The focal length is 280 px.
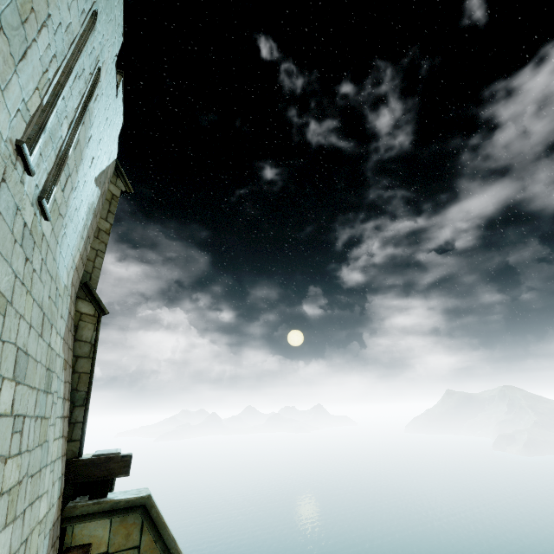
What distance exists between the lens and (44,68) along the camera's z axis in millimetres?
3385

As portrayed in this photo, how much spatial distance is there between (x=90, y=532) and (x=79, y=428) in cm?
204

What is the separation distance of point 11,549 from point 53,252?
153 inches

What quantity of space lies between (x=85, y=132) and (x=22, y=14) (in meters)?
2.87

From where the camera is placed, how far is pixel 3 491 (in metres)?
2.82

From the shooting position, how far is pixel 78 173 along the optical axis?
5.39 metres

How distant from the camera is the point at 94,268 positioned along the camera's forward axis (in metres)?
7.59

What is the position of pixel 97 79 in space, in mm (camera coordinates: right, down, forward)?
(-3587, -3950, 5531)

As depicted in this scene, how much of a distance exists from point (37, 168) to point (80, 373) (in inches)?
202

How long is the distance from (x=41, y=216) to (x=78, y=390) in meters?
4.60

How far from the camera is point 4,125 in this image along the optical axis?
9.02ft

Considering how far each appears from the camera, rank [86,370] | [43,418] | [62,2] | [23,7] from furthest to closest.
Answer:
[86,370] → [43,418] → [62,2] → [23,7]

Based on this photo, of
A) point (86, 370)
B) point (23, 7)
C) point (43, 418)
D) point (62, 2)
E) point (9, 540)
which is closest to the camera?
point (23, 7)

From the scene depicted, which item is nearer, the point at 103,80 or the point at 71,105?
the point at 71,105

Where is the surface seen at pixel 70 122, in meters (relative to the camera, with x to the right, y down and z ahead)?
(-3.38, -2.53, 4.54)

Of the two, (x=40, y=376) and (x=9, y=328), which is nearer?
(x=9, y=328)

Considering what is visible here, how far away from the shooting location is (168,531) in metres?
6.18

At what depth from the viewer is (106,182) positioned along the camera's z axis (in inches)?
324

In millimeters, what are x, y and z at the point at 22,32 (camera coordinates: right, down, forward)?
(-2569, -2464, 2791)

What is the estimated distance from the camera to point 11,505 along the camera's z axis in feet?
10.0

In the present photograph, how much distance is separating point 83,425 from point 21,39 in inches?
286

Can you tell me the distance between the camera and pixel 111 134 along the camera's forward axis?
764 cm

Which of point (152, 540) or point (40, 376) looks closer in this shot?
point (40, 376)
